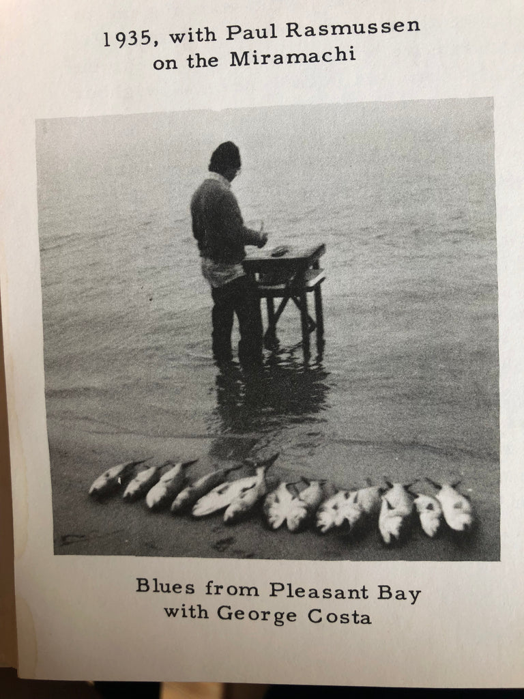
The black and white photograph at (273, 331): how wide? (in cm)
About 11.1cm.

